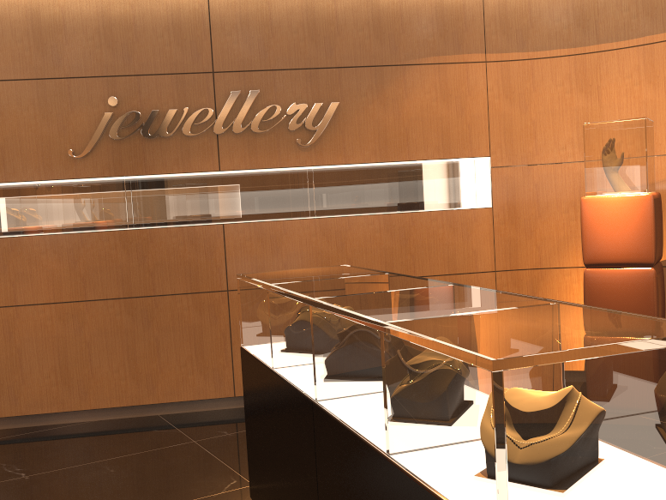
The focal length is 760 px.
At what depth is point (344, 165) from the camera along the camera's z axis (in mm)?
5924

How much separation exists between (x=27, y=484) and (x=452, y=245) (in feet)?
11.5

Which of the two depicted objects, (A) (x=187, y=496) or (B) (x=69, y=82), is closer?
(A) (x=187, y=496)

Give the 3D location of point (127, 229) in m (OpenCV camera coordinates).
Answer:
(-1.56, -0.16, 5.71)

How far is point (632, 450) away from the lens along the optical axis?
1652mm

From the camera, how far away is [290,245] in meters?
5.89

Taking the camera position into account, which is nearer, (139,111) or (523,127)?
(139,111)

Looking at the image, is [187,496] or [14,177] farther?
[14,177]

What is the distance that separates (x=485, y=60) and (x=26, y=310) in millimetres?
4025

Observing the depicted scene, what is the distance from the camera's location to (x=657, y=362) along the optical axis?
65.6 inches

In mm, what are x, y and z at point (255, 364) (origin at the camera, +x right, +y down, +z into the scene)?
(-371, 541, 3603)

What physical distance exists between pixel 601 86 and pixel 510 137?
774 mm

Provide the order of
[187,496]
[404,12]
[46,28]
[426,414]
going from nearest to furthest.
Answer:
[426,414] → [187,496] → [46,28] → [404,12]

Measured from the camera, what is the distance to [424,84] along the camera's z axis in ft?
19.6

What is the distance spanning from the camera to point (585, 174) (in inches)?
207

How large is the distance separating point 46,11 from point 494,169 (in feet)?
11.8

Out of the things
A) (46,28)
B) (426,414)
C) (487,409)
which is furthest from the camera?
(46,28)

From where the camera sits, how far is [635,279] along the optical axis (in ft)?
16.8

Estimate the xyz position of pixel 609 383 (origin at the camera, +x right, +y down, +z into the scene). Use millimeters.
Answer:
(587, 283, 1626)

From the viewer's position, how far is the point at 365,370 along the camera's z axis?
7.27 ft

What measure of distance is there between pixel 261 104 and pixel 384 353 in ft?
13.3

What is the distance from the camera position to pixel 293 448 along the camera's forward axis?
9.96 ft

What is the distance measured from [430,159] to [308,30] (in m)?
1.38
